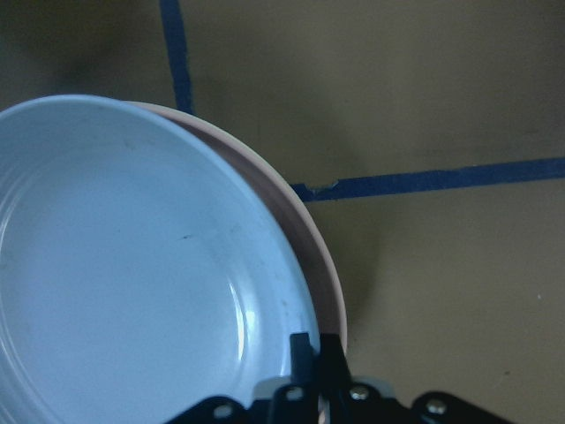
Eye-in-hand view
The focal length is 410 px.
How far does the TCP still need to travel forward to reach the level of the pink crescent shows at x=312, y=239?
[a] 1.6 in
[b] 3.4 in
a
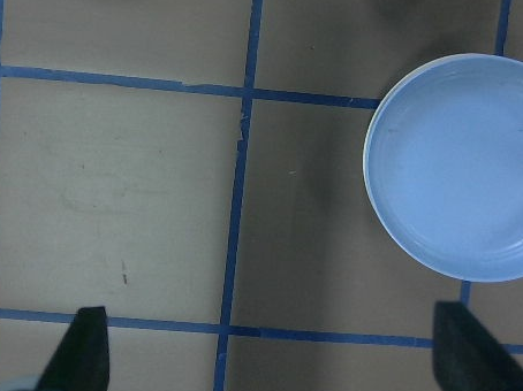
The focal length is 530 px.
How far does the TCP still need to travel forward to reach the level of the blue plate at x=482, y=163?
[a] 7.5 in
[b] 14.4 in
b
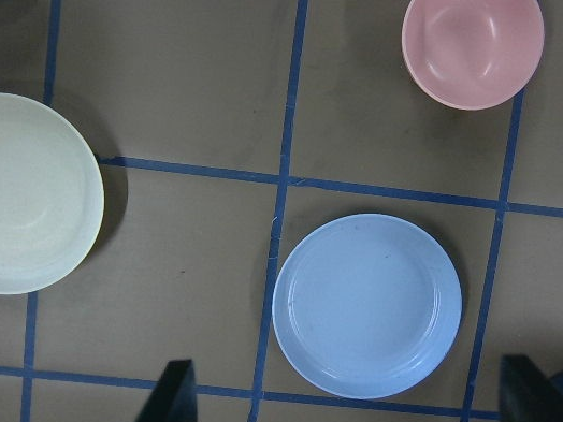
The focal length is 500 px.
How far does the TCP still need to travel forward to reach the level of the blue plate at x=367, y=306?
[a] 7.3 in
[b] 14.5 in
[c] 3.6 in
b
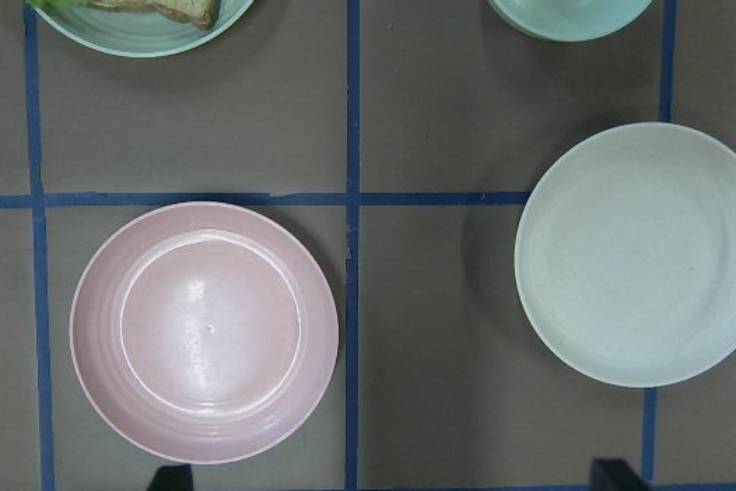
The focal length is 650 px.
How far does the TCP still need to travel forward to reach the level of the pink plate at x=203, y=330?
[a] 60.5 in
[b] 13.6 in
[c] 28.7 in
b
